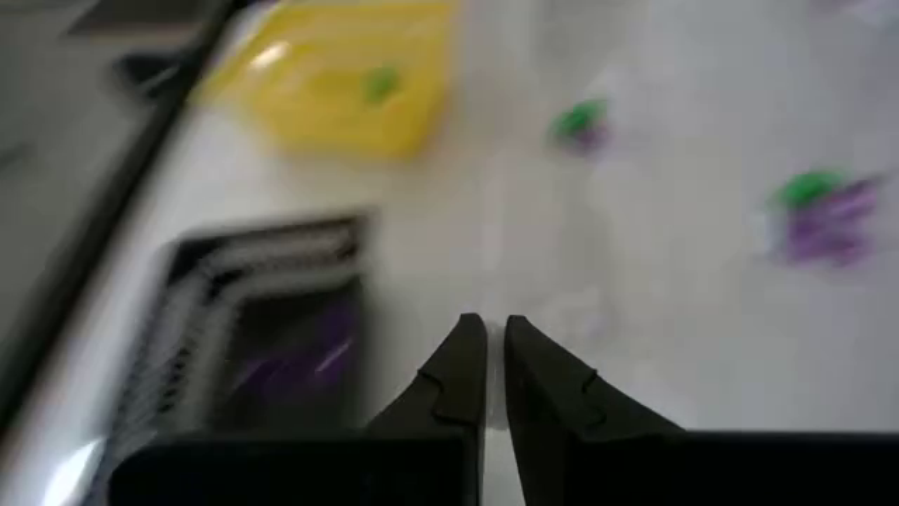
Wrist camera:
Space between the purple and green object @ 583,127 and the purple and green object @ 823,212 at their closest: 10.0 cm
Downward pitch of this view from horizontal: 55 deg
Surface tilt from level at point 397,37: 77 deg
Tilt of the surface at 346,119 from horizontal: 83 deg
